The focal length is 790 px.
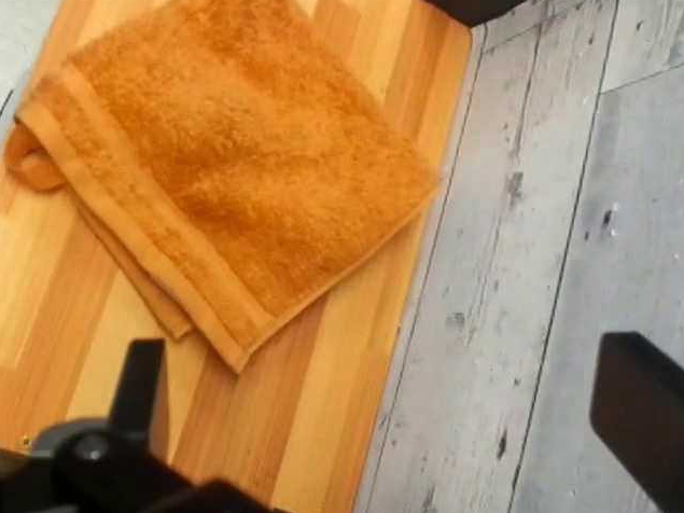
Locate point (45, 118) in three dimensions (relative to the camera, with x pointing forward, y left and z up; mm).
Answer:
(387, 149, 70)

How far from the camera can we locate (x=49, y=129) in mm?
386

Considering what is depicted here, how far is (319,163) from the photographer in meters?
0.448

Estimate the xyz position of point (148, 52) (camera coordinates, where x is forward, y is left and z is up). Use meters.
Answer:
(0.416, 0.104, 0.109)

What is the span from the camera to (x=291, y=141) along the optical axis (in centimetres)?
44.3

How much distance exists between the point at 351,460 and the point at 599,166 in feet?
0.667

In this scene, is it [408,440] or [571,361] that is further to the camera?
[408,440]

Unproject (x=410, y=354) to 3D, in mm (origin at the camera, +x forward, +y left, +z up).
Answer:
(454, -38, -55)

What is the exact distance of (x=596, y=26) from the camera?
16.96 inches

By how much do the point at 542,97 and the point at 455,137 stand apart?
0.067 meters

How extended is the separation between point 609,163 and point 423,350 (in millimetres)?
138

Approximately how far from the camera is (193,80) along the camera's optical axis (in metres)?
0.425

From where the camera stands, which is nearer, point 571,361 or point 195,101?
point 571,361

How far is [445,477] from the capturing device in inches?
15.52

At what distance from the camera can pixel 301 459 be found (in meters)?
0.430

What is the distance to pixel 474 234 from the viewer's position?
449 millimetres

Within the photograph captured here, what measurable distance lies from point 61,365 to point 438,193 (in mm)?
244

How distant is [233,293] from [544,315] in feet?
0.504

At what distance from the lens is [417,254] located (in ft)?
1.581

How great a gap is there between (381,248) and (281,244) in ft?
0.234
